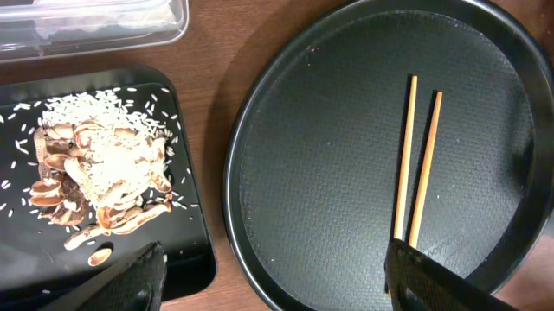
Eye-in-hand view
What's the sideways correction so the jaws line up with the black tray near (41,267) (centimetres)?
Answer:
left: 20.7
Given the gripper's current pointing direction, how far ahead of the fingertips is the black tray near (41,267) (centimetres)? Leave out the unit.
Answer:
10.5
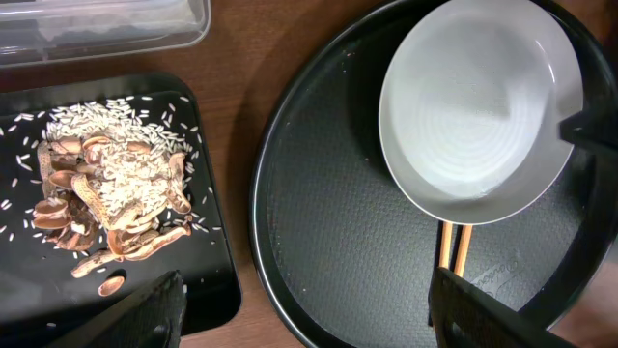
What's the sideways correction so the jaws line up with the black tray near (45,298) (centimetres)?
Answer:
left: 20.7
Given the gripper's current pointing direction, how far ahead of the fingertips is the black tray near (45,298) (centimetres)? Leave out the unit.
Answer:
10.5
